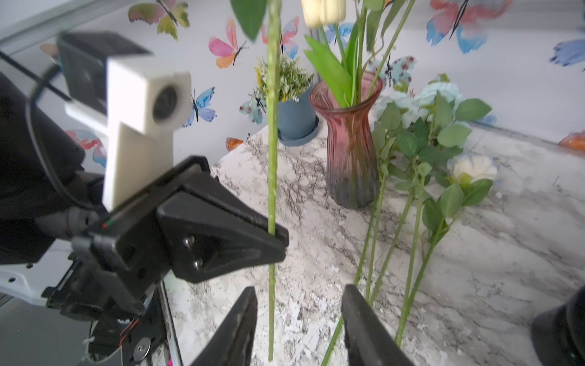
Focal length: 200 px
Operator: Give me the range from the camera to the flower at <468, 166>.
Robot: ~34.1 centimeters
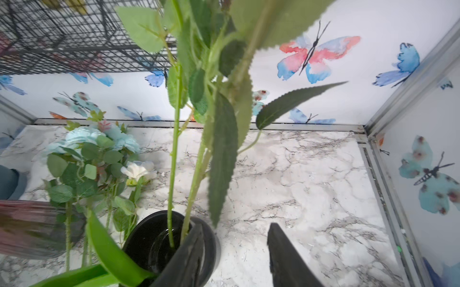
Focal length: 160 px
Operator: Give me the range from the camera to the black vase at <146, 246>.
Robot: ~21.1 centimeters
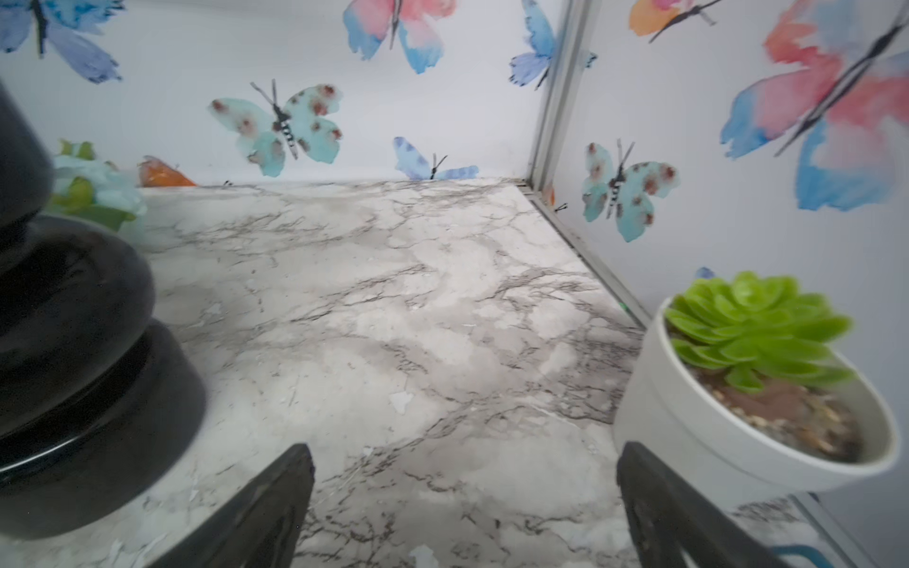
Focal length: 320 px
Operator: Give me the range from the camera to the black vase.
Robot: ~13.0 centimeters
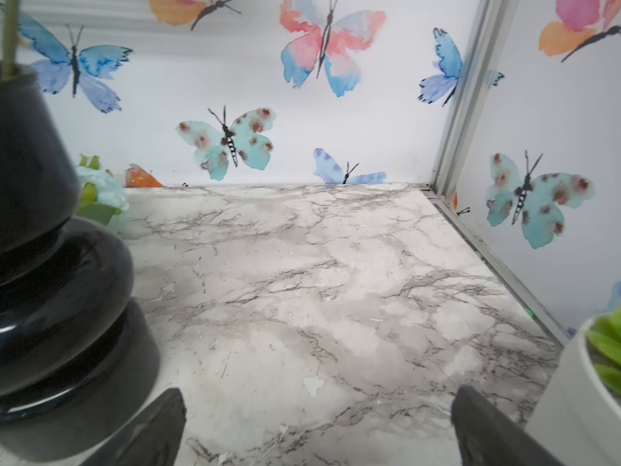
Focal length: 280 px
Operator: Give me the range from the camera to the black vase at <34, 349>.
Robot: ~11.7 centimeters
